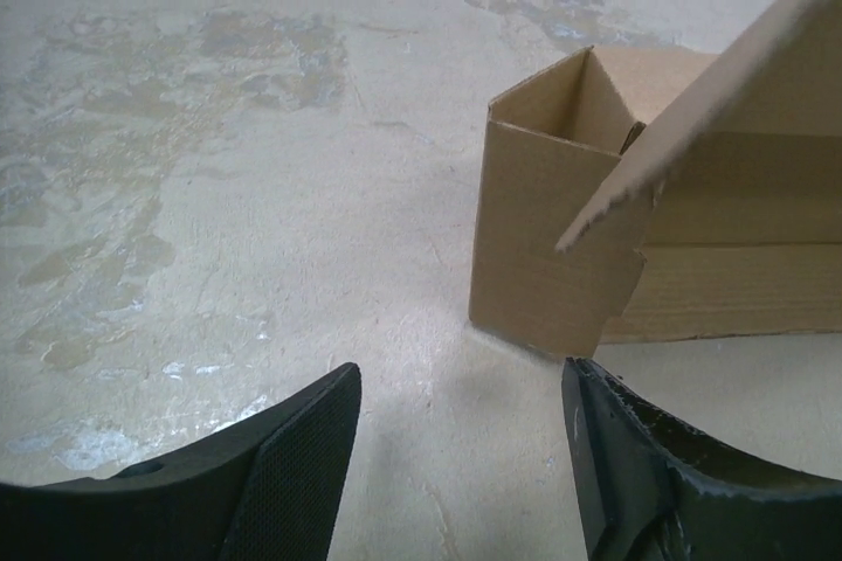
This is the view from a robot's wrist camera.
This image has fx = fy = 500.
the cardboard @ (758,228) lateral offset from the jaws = right by 119 millimetres
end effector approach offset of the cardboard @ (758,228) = 78 millimetres
